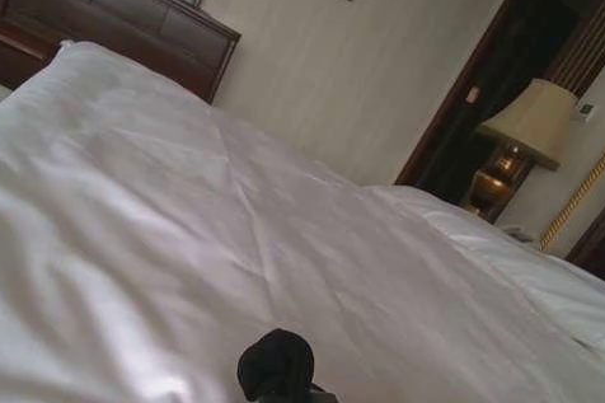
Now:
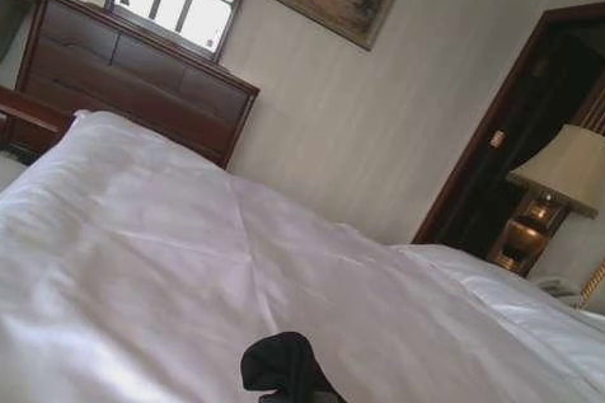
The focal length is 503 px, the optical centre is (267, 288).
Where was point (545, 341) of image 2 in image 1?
[493, 264]
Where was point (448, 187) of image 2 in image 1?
[423, 142]
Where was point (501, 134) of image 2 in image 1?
[477, 90]
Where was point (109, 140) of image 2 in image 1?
[97, 63]
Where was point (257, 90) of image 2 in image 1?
[238, 36]
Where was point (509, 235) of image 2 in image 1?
[476, 186]
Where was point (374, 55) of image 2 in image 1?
[355, 5]
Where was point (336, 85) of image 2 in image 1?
[317, 35]
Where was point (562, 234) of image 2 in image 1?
[526, 186]
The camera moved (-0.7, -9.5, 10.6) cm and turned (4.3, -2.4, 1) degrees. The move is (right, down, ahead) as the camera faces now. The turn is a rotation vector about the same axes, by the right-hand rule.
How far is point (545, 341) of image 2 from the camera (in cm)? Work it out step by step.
Same point in image 1: (493, 264)
Lens distortion: small
Corrected for the turn = (493, 264) rotated by (-4.3, 2.4, -1) degrees = (518, 297)
Shift in y = 297 - 341 = -44 px
Pixels from centre = 297 - 288 = 9 px
Depth = (focal length * move down - pixels from centre * move ahead) / shift = (503 * (-9.5) - 9 * 10.6) / (-44) = (-4778.5 - 95.4) / (-44) = -4873.9 / (-44) = 110.8 cm
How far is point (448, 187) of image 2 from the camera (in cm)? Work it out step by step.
Same point in image 1: (423, 142)
Lens distortion: small
Corrected for the turn = (423, 142) rotated by (-4.3, 2.4, -1) degrees = (441, 178)
Shift in y = 178 - 187 = -9 px, too small to triangulate
Depth by eye ≈ 355.6 cm
